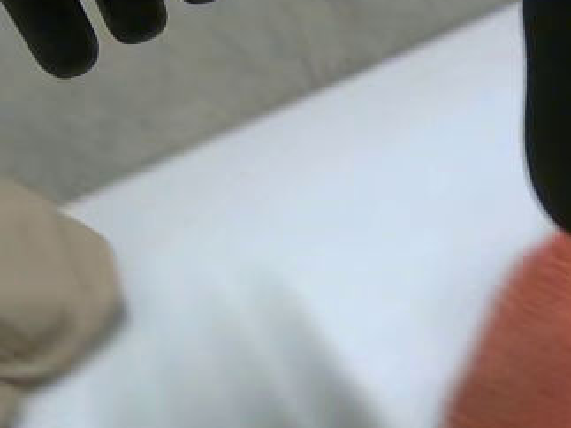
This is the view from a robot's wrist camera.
(1) the spot at pixel 368,184 further than 60 cm from cam
Format: JSON
Solution: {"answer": false}
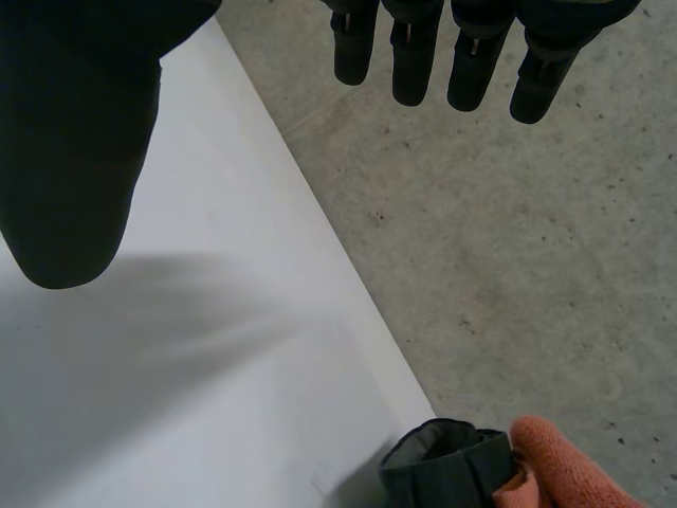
(2) the orange cloth near 556,467 further than 50 cm from cam
Format: JSON
Solution: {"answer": false}
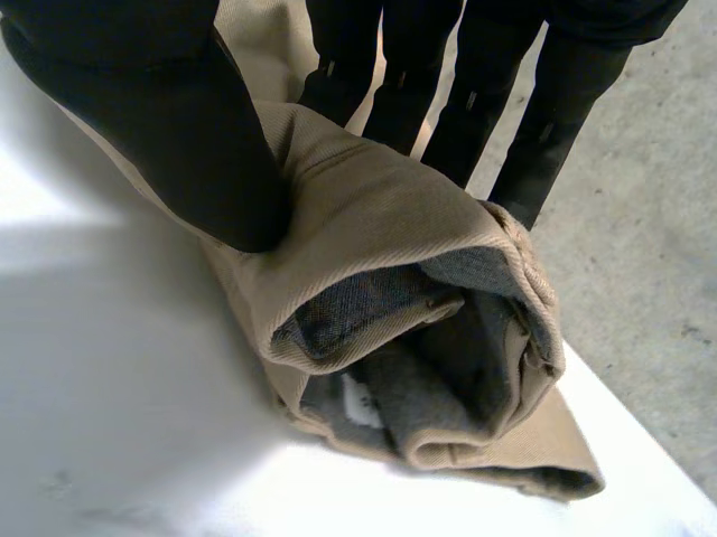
(3) the spot at pixel 702,307 further than 28 cm from cam
Format: JSON
Solution: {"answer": true}
